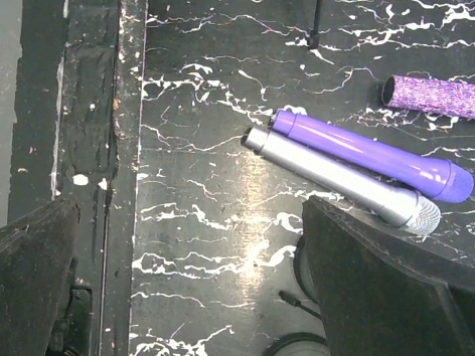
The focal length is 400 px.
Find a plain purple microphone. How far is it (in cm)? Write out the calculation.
Position in the image: (441, 181)
Edges: (272, 126), (472, 189)
Span in the image = √((472 - 272)² + (189 - 126)²) = 210 px
Real span ≈ 23.4 cm
Depth = focal length · real span / span in the image = 400 · 23.4 / 210 = 44.6 cm
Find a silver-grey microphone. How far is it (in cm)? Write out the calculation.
Position in the image: (404, 208)
Edges: (243, 141), (437, 222)
Span in the image = √((437 - 243)² + (222 - 141)²) = 210 px
Real span ≈ 23.3 cm
Depth = focal length · real span / span in the image = 400 · 23.3 / 210 = 44.4 cm
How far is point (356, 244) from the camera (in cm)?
9.9
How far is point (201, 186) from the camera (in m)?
0.479
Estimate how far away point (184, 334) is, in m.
0.469
